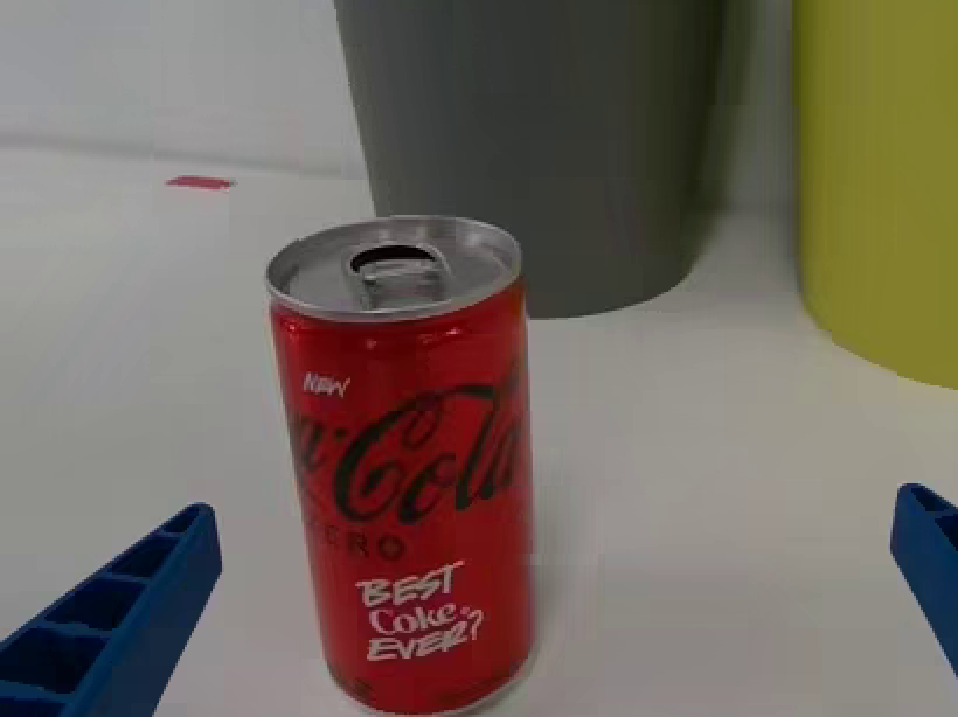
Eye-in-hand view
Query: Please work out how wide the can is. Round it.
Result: 5 cm
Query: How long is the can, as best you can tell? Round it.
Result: 11 cm
